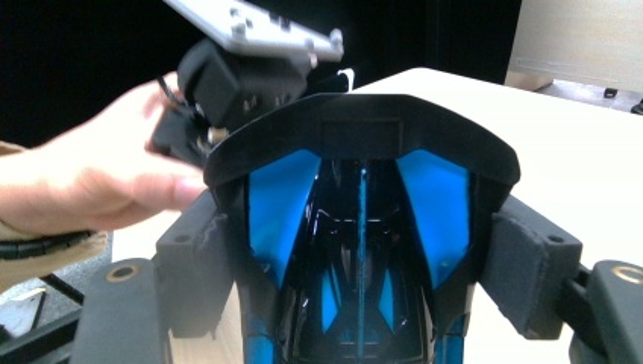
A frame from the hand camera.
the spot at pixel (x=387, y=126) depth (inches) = 2.6
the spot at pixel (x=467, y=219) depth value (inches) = 2.9
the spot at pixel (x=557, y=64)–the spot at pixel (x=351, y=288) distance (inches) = 77.1
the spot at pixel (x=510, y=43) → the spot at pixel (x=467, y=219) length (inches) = 58.2
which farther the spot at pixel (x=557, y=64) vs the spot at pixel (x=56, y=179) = spot at pixel (x=557, y=64)
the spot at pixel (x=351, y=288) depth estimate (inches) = 3.1
